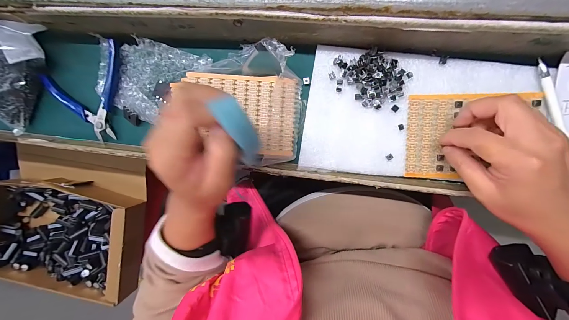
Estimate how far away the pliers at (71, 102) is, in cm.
30.7
